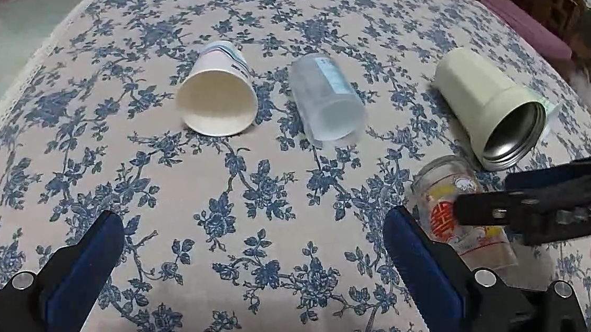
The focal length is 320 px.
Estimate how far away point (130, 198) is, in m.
0.24
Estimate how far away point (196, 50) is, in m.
0.40
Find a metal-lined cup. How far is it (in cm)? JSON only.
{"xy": [501, 115], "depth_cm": 22.7}
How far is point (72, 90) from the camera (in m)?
0.34
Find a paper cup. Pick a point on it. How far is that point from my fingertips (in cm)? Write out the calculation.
Where the fingertips would meet: pixel (254, 204), depth ≈ 13.1 cm
Paper cup: pixel (215, 101), depth ≈ 27.9 cm
Forward = object depth − fingertip depth = 27.9 − 13.1 = 14.8 cm
Right of the fingertips ≈ -3.4 cm
Down from the fingertips ≈ -5.1 cm
Total distance = √(forward² + right² + down²) = √(14.8² + (-3.4)² + (-5.1)²) = 16.0 cm
